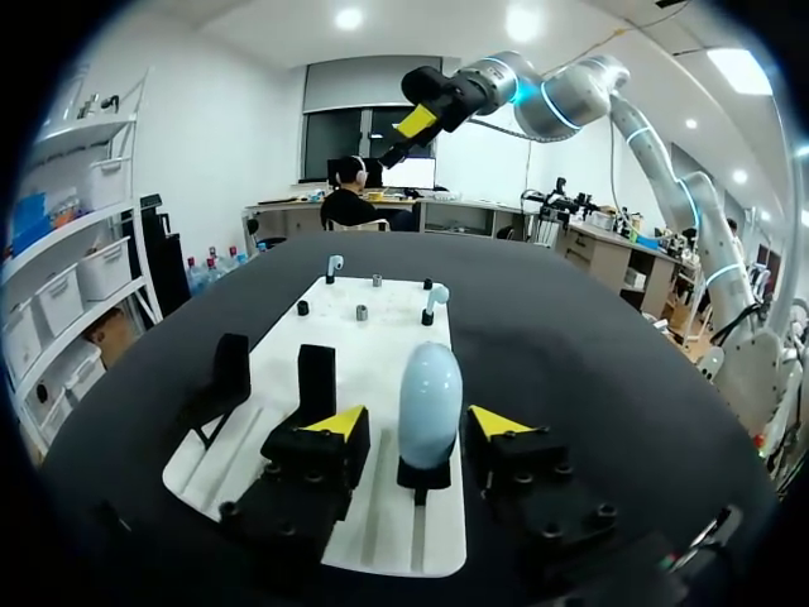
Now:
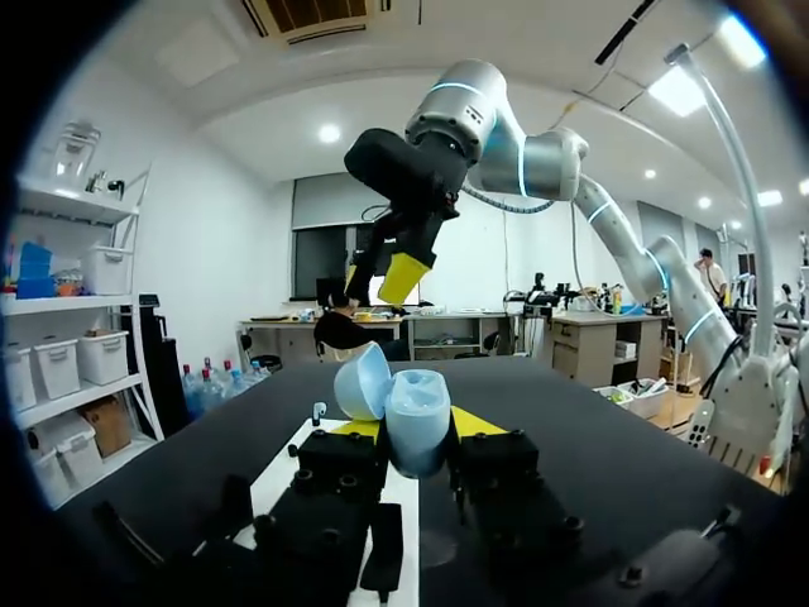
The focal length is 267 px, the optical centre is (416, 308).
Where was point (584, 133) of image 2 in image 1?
[628, 63]
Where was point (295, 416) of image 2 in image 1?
[302, 280]
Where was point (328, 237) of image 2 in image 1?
[341, 119]
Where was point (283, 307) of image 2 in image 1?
[292, 189]
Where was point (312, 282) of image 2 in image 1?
[323, 163]
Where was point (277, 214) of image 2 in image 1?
[287, 99]
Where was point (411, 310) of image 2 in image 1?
[425, 194]
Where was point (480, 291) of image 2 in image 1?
[498, 184]
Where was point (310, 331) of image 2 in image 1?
[317, 211]
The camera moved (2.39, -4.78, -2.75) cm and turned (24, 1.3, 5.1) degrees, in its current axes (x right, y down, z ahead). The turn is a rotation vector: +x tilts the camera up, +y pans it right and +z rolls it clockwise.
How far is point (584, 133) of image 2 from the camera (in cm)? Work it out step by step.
Same point in image 1: (628, 63)
Lens distortion: too large to triangulate
Depth by eye ≈ 169.5 cm
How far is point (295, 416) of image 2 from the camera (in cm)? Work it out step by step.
Same point in image 1: (302, 280)
Lens distortion: too large to triangulate
Depth by eye ≈ 35.6 cm
